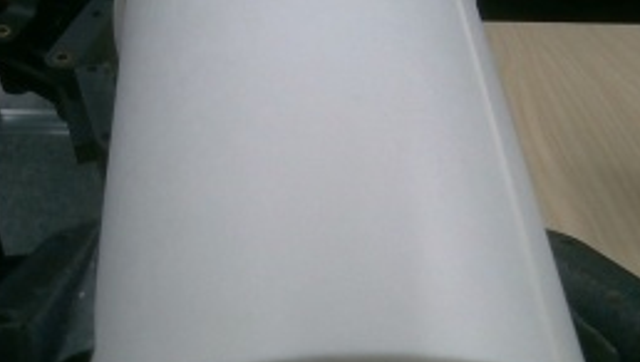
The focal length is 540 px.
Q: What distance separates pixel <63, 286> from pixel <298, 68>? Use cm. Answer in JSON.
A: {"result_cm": 4.2}
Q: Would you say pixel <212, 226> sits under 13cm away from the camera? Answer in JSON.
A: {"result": true}
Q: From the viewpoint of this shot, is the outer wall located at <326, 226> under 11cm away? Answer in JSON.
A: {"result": true}
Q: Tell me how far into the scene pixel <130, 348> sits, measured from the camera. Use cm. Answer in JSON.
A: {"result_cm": 5.7}
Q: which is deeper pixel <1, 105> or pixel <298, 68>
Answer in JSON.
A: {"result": "pixel <1, 105>"}
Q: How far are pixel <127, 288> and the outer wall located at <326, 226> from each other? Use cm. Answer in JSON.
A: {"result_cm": 2.5}
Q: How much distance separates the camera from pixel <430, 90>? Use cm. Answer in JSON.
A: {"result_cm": 7.3}
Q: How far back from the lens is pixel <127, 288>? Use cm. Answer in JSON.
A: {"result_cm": 6.2}
